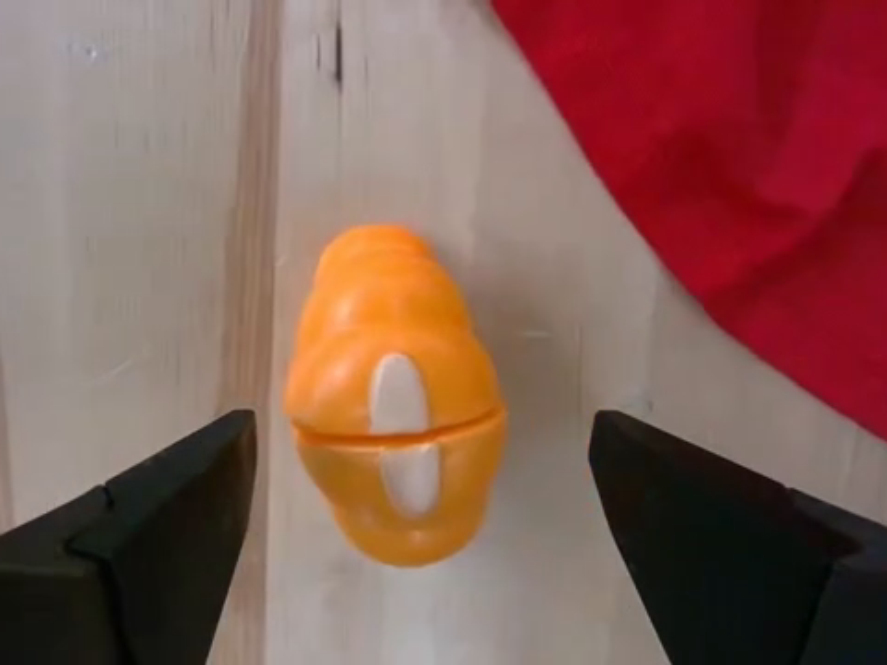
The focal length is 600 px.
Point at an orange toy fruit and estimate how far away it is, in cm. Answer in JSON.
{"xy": [392, 399], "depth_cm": 10.3}
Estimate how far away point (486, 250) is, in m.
0.136
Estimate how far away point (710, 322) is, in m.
0.142
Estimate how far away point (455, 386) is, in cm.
10.7
